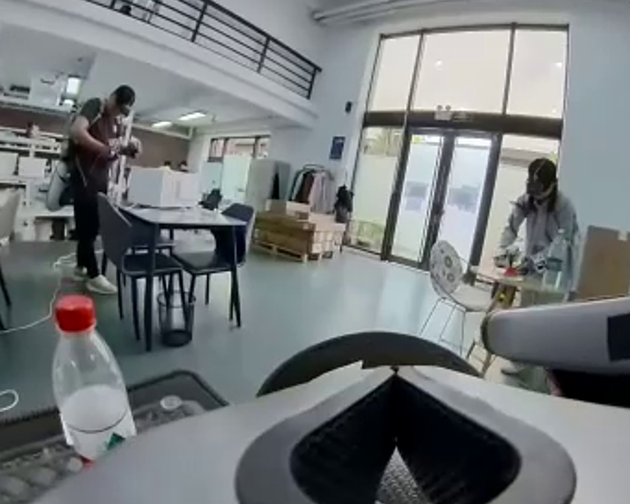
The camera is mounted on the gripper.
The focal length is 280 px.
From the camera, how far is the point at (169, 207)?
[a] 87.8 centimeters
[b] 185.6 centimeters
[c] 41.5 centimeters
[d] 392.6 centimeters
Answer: b
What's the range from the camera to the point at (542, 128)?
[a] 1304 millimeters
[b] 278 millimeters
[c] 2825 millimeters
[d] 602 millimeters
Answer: c
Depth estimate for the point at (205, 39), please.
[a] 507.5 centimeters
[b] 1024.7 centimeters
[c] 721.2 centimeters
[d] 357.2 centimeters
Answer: d
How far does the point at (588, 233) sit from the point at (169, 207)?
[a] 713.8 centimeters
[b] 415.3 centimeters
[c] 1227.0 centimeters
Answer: b
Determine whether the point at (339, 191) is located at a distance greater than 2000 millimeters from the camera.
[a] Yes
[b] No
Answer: a
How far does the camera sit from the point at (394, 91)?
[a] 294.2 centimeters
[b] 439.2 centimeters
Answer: b
